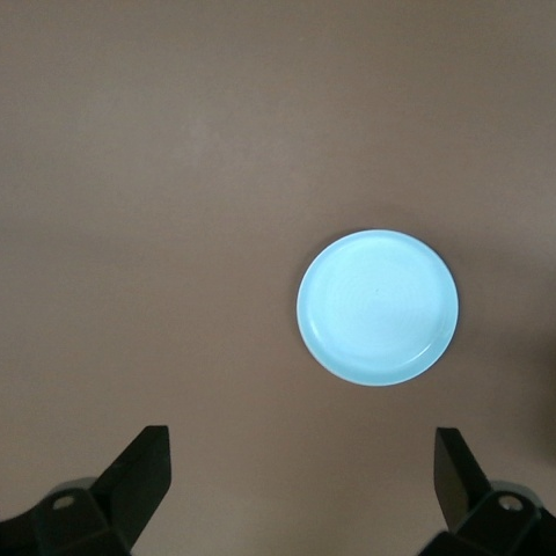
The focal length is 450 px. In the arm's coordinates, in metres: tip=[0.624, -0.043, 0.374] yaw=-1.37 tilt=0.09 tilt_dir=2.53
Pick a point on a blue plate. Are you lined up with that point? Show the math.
Blue plate: at (379, 308)
Going straight down, the gripper lands at: (342, 288)
Offset right in the image ~ 0.044 m
Offset up in the image ~ -0.026 m
Image right, in the arm's axes = (cos(yaw), sin(yaw)) = (cos(-1.37), sin(-1.37)) = (0.199, -0.980)
Image up, in the arm's axes = (-sin(yaw), cos(yaw)) = (0.980, 0.199)
Move = offset right * image right + offset up * image up = 0.044 * (0.199, -0.980) + (-0.026) * (0.980, 0.199) = (-0.017, -0.048) m
Target = tip + move = (0.624, -0.043) + (-0.017, -0.048) = (0.607, -0.091) m
Length of the move = sqrt((-0.017)**2 + (-0.048)**2) = 0.051 m
Lined up (within 0.02 m)? 0.051 >= 0.02, so no
